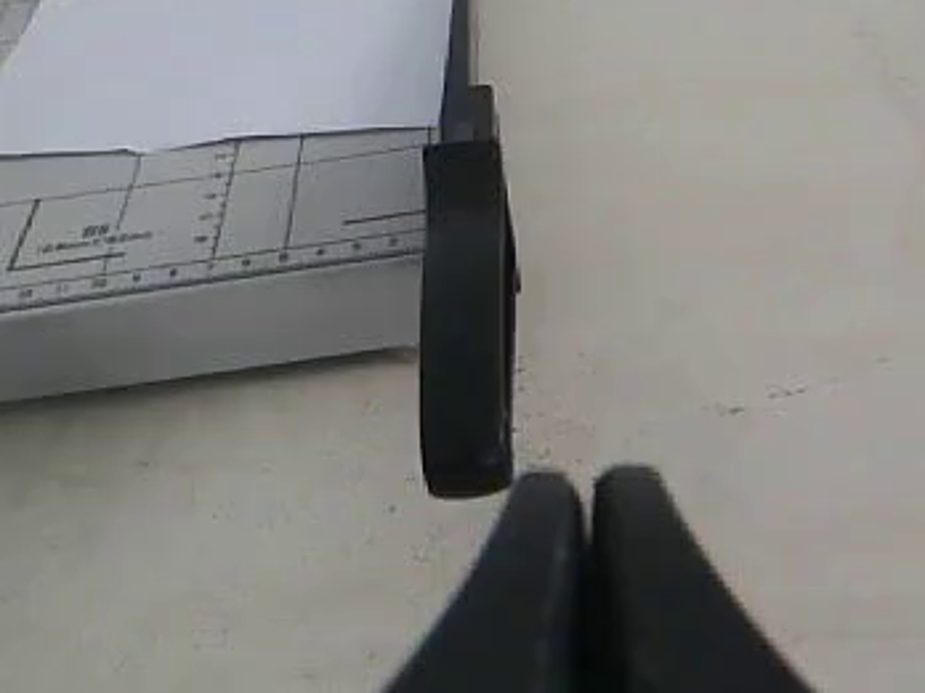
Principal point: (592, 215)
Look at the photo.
Query: How is the cutter blade positioned relative to the camera? Give its x, y, z in cm, where the axes are x right, y up, z forward.
Result: [-2.8, -1.8, 28.8]
